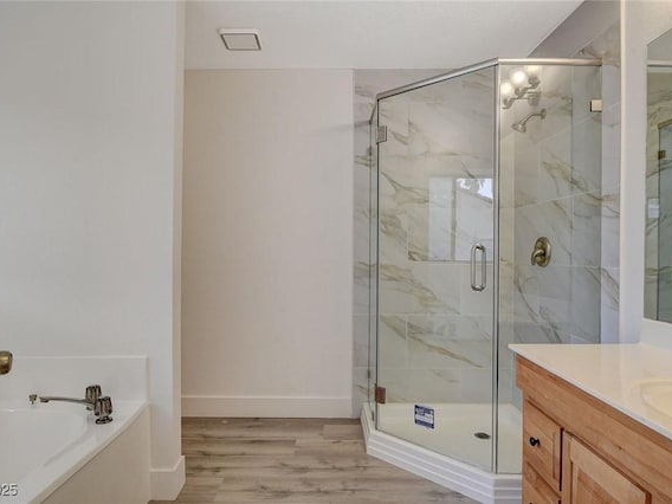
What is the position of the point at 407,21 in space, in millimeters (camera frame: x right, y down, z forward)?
(395, -1272, 2331)

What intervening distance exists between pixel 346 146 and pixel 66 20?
5.50 ft

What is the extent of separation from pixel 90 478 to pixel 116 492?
9.3 inches

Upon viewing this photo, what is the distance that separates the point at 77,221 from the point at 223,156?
1.16 metres

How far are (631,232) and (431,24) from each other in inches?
59.1

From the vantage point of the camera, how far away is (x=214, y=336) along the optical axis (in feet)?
9.56

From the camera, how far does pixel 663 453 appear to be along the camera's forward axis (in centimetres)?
86

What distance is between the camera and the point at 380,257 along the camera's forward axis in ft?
9.19

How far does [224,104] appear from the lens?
115 inches

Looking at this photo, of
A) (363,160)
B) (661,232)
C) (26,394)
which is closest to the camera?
(661,232)

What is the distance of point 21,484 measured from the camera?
1246mm

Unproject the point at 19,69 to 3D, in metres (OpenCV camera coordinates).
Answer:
(-1.49, -0.86, 1.96)

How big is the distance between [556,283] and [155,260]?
2.07 meters

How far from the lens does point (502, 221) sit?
2.30 metres

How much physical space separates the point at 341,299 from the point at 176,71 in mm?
1706

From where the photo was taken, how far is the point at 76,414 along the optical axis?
5.88 ft

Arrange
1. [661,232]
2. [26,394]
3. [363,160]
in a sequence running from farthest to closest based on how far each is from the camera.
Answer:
[363,160], [26,394], [661,232]

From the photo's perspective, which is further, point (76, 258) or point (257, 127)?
point (257, 127)

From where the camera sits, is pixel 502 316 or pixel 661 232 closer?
pixel 661 232

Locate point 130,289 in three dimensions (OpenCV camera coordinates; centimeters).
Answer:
(-97, 18, 197)

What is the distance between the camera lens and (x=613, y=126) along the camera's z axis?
1.87m

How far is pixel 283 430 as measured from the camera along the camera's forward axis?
272 centimetres

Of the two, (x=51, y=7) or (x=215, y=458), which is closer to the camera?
(x=51, y=7)
